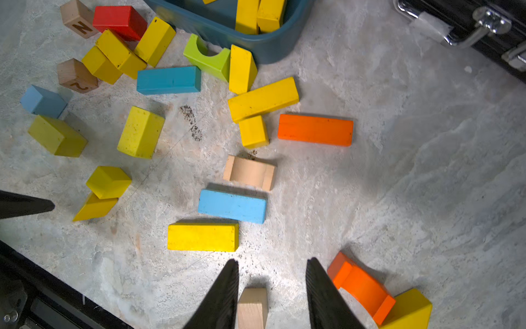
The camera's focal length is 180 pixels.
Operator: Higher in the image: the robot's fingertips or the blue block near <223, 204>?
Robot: In the image, the blue block near <223, 204> appears higher than the robot's fingertips.
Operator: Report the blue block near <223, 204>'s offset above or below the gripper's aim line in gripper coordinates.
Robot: The gripper's vertical error to the blue block near <223, 204>, expressed in its own frame, is 6.1cm down.
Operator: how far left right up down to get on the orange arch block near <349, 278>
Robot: The gripper is lined up with the orange arch block near <349, 278> once it moves 9.3cm to the right and 11.1cm down.
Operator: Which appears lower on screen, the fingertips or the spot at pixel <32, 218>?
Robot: The fingertips are lower in the picture.
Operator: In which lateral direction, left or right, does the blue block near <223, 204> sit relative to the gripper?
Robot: In the photo, the blue block near <223, 204> is found to the left of the gripper.
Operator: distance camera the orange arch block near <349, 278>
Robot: The range from the camera to the orange arch block near <349, 278> is 20.6cm.
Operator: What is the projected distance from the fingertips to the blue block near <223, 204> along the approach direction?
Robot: The along-axis distance from the fingertips to the blue block near <223, 204> works out to 12.4cm.
